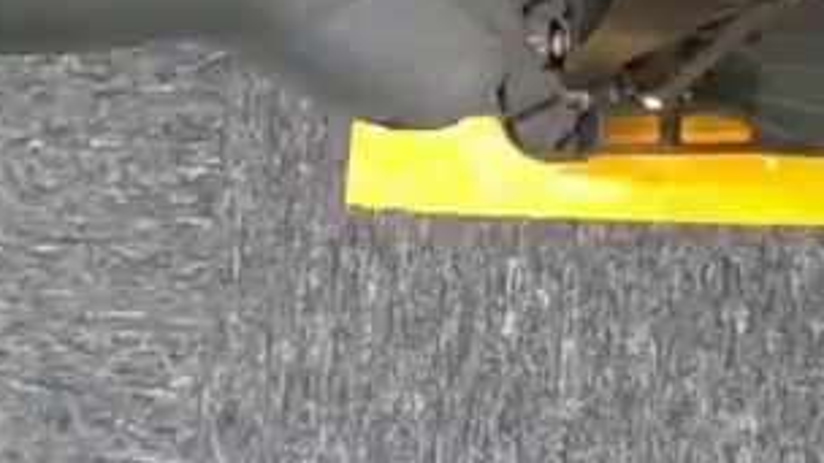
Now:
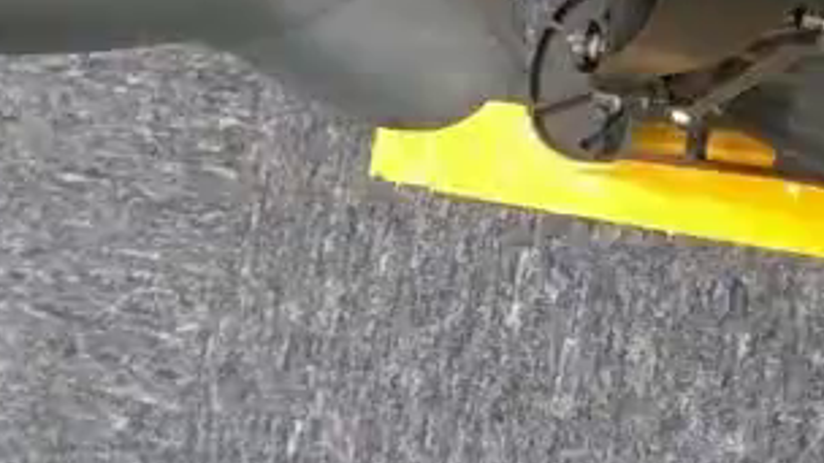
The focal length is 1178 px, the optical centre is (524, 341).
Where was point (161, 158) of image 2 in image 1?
[134, 216]
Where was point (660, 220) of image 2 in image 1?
[643, 211]
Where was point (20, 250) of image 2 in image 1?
[2, 326]
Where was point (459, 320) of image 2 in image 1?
[454, 338]
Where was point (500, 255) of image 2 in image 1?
[487, 268]
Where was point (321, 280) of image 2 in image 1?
[310, 316]
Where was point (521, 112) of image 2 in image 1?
[493, 123]
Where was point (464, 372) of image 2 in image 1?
[466, 388]
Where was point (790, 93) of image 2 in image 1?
[756, 67]
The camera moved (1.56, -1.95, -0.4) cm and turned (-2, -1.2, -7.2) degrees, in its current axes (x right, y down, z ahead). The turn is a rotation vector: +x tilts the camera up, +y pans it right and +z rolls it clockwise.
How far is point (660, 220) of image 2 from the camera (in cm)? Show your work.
In image 1: (643, 211)
Lens distortion: small
With the camera's turn undone = (643, 211) rotated by (2, 1.2, 7.2) degrees = (687, 187)
Shift in y = 187 - 220 = -33 px
Pixels from centre = 187 - 341 = -154 px
Depth = (focal length × move down - pixels from centre × move ahead) / shift = (1178 × (-1.95) - (-154) × (-0.4)) / (-33) = (-2297.1 - 61.6) / (-33) = -2358.7 / (-33) = 71.5 cm
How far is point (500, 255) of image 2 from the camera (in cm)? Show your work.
In image 1: (487, 268)
Lens distortion: small
With the camera's turn undone = (487, 268) rotated by (2, 1.2, 7.2) degrees = (524, 224)
Shift in y = 224 - 255 = -31 px
Pixels from centre = 224 - 341 = -117 px
Depth = (focal length × move down - pixels from centre × move ahead) / shift = (1178 × (-1.95) - (-117) × (-0.4)) / (-31) = (-2297.1 - 46.8) / (-31) = -2343.9 / (-31) = 75.6 cm
